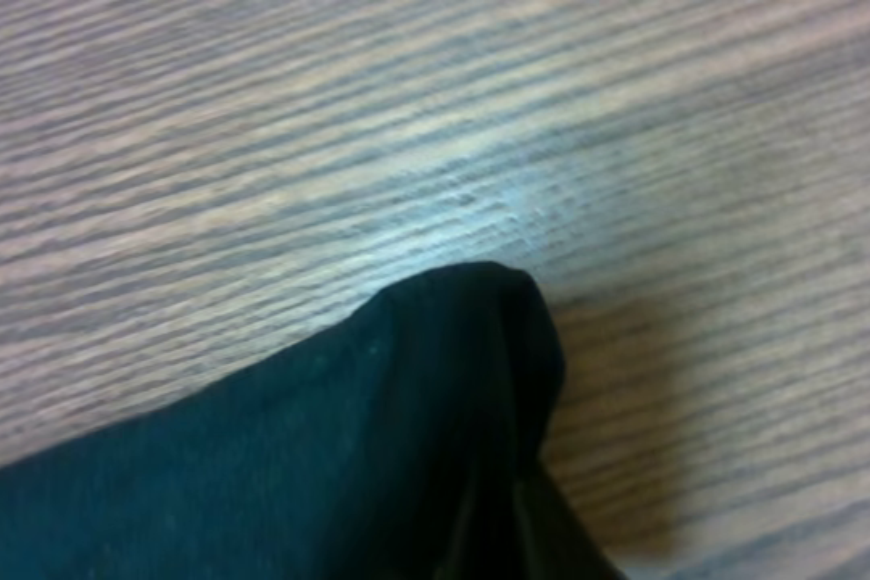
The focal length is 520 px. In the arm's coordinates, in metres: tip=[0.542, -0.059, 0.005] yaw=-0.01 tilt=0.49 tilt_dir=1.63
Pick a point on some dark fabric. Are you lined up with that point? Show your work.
Dark fabric: at (343, 466)
Where the gripper would land: (492, 467)
Error right in the picture ≈ -0.029 m
Error up in the picture ≈ 0.001 m
Picture right, in the arm's axes = (cos(yaw), sin(yaw)) = (cos(-0.01), sin(-0.01)) = (1.000, -0.010)
Picture up, in the arm's axes = (-sin(yaw), cos(yaw)) = (0.010, 1.000)
Move = error right × picture right + error up × picture up = -0.029 × (1.000, -0.010) + 0.001 × (0.010, 1.000) = (-0.029, 0.001) m
Goal = tip + move = (0.542, -0.059) + (-0.029, 0.001) = (0.513, -0.058) m
Distance to move = √((-0.029)² + 0.001²) = 0.029 m
Lined up (within 0.02 m)? 0.029 ≥ 0.02, so no
